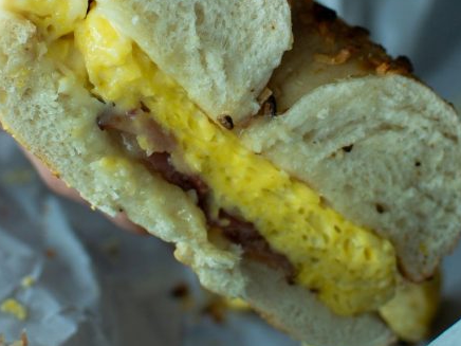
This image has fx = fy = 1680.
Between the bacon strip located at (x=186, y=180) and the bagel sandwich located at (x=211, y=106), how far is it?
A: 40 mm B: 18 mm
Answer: B
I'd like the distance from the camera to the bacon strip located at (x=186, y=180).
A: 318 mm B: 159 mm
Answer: A
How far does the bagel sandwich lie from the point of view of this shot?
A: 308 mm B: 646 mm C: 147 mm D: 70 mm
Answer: A
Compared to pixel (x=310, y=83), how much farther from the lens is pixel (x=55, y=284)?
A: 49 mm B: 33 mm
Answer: A
